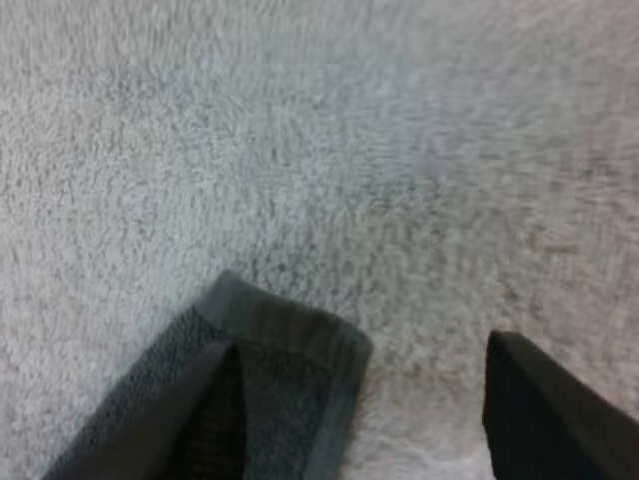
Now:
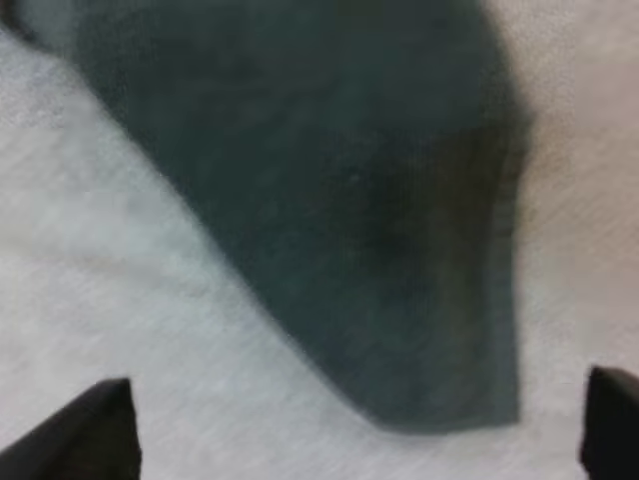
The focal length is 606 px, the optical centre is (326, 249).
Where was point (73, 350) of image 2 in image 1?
out of view
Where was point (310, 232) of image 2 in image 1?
out of view
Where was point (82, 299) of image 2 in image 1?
out of view
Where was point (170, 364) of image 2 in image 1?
out of view
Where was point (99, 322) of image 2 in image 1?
out of view
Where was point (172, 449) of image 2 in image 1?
out of view
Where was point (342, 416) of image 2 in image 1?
out of view
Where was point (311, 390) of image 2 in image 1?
out of view
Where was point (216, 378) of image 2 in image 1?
out of view
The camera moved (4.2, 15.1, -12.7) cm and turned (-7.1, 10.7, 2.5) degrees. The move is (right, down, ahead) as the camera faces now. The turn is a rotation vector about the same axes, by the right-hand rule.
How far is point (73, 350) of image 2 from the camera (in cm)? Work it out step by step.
In image 1: out of view, so can't triangulate
Depth ≈ 31.6 cm
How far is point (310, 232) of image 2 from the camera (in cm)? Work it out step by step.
In image 1: out of view, so can't triangulate
Depth ≈ 26.2 cm
